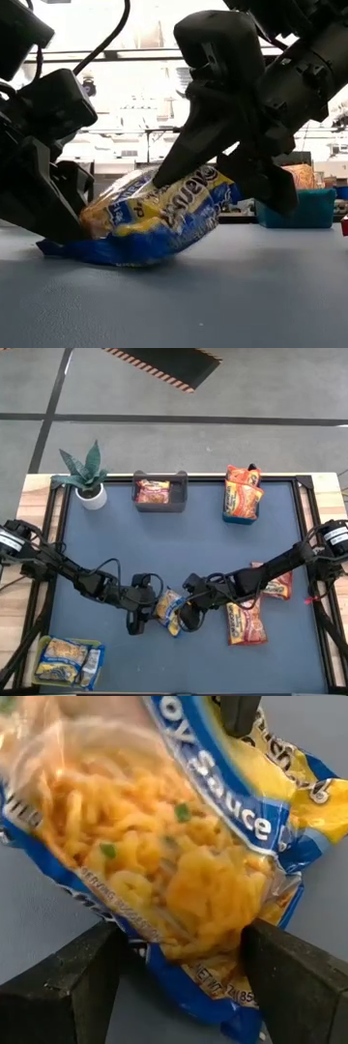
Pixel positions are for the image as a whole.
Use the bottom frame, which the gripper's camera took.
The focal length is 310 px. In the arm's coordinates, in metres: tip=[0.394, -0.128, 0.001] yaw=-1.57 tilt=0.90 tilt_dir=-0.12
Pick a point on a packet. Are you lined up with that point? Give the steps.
Packet: pixel (151, 861)
Going straight down, the gripper lands at: (182, 927)
Error right in the picture ≈ -0.015 m
Error up in the picture ≈ 0.005 m
Picture right, in the arm's axes = (cos(yaw), sin(yaw)) = (cos(-1.57), sin(-1.57)) = (0.001, -1.000)
Picture up, in the arm's axes = (-sin(yaw), cos(yaw)) = (1.000, 0.001)
Move = error right × picture right + error up × picture up = -0.015 × (0.001, -1.000) + 0.005 × (1.000, 0.001) = (0.005, 0.015) m
Target = tip + move = (0.394, -0.128) + (0.005, 0.015) = (0.399, -0.113) m
Length of the move = √(0.005² + 0.015²) = 0.016 m
Lined up (within 0.02 m)? 0.016 < 0.02, so yes
